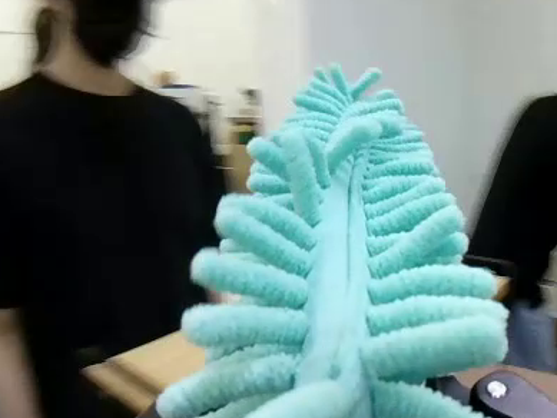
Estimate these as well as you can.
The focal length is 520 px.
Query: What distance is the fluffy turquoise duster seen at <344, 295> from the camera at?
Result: 100mm
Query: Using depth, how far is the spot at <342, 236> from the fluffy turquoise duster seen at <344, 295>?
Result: 23mm
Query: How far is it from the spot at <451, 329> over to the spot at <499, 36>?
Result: 3366mm
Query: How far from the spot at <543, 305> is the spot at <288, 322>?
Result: 1486mm
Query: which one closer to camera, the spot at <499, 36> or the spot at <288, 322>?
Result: the spot at <288, 322>
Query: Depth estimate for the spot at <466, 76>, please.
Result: 3075mm
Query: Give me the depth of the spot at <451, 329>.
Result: 80mm
